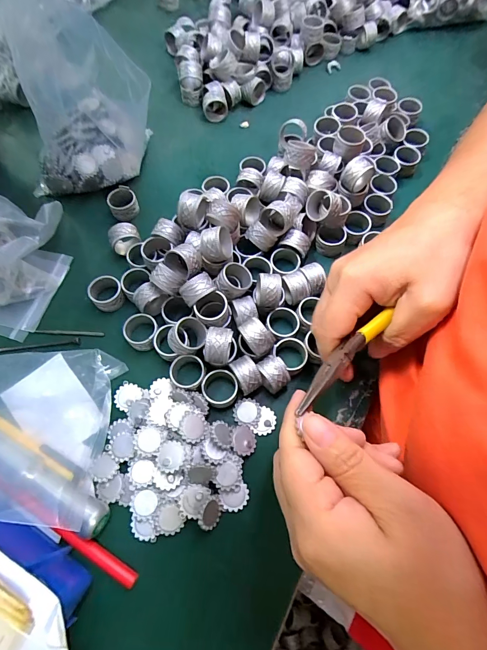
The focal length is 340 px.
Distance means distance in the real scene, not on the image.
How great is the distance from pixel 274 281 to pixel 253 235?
5.8 centimetres

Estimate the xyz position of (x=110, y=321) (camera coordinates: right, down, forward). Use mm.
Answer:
(-117, -3, 301)

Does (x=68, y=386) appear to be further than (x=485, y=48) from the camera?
No

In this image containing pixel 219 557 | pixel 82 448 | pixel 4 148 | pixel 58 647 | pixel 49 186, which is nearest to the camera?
pixel 58 647

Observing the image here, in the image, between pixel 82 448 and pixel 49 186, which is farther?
pixel 49 186

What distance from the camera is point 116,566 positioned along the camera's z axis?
0.727 feet

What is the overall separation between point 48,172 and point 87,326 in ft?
0.553

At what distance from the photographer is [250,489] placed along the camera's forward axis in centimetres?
24.5

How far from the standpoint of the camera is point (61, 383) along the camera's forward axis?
0.274 m

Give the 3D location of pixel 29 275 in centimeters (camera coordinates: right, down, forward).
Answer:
(-19.1, -4.4, 30.4)

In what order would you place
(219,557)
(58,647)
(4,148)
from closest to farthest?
(58,647), (219,557), (4,148)

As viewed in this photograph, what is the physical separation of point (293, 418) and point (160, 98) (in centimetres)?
43.8

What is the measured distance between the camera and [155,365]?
28.2 centimetres

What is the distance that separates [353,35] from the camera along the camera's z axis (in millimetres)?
426

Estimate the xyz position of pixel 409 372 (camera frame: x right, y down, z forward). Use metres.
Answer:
(0.111, 0.032, 0.230)

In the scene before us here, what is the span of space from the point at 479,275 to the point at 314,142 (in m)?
0.258

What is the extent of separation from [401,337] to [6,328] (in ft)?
1.031

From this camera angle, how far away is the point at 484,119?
24.0 centimetres

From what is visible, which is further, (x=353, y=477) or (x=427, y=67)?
(x=427, y=67)

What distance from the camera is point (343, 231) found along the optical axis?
12.74 inches

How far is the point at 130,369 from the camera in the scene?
10.96 inches

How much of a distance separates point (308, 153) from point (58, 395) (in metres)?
0.297

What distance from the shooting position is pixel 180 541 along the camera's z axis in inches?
9.04
